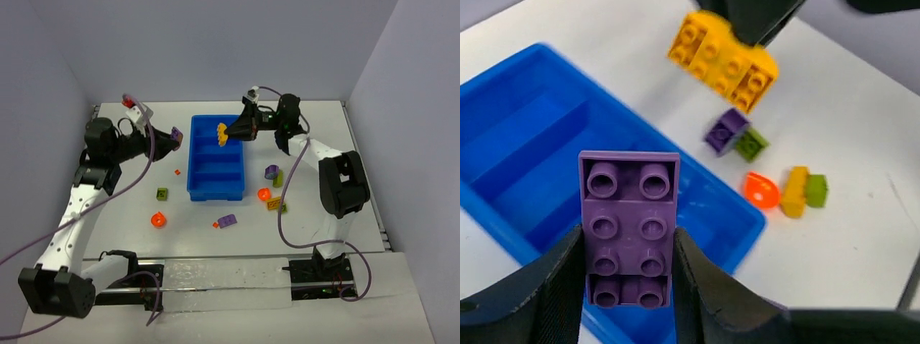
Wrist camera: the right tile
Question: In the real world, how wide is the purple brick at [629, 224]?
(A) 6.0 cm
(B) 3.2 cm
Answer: B

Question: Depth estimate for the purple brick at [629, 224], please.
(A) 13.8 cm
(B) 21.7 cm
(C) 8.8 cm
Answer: A

